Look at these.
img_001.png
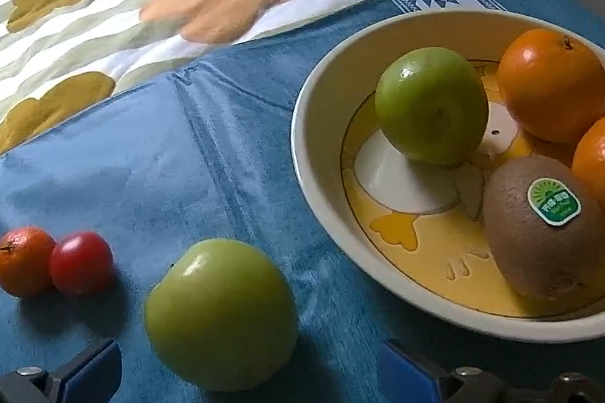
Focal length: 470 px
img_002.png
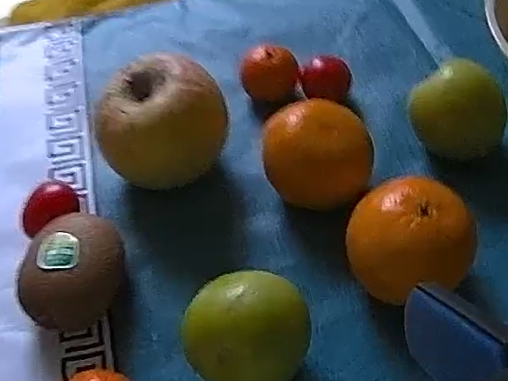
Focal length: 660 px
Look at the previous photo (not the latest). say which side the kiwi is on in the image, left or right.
right
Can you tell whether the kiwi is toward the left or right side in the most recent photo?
left
